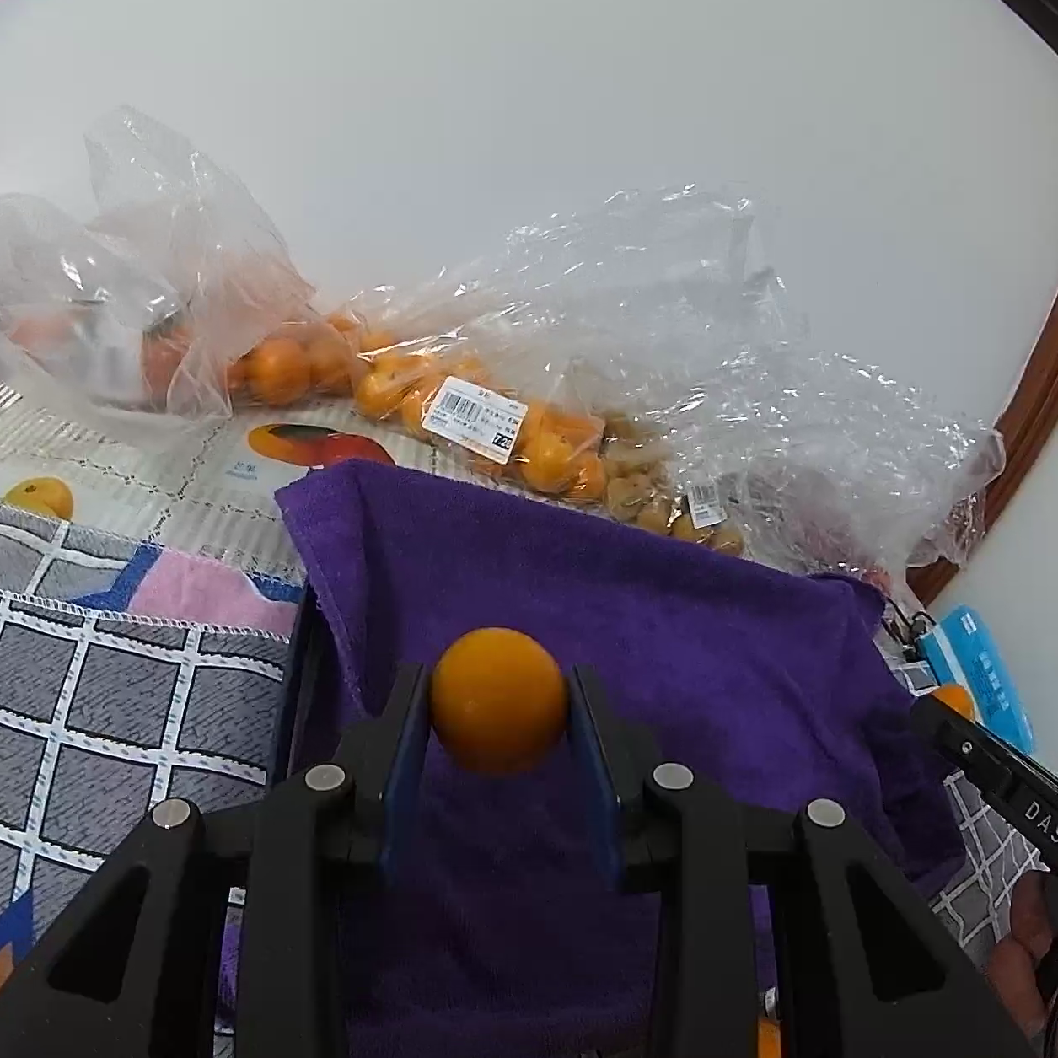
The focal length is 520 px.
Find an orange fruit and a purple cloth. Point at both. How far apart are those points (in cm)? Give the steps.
Orange fruit: pixel (497, 690), depth ≈ 10.3 cm
Purple cloth: pixel (497, 945), depth ≈ 11.8 cm
Offset in the image plane ≈ 8.6 cm
Depth offset = 11.8 - 10.3 = 1.5 cm
Distance = sqrt(offset in the image plane^2 + depth offset^2) = sqrt(8.6^2 + 1.5^2) = 8.7 cm
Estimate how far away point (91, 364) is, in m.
0.20
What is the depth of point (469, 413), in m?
0.30
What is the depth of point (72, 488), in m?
0.18
